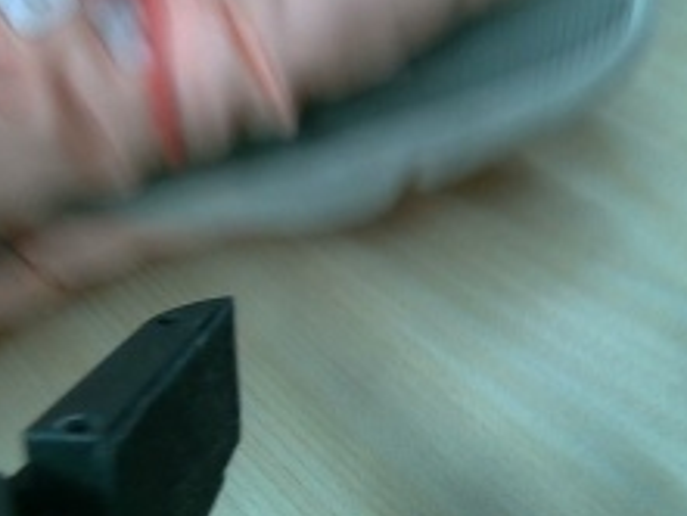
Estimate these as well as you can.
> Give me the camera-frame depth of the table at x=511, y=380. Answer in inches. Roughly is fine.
Approximately 5 inches.
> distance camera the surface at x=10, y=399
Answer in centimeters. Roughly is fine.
Approximately 16 centimeters.
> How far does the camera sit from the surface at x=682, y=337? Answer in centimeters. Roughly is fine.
Approximately 13 centimeters.
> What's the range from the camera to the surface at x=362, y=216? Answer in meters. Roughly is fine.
Approximately 0.16 meters.
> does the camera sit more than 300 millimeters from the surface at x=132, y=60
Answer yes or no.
No.
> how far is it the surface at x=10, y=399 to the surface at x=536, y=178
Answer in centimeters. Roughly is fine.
Approximately 13 centimeters.
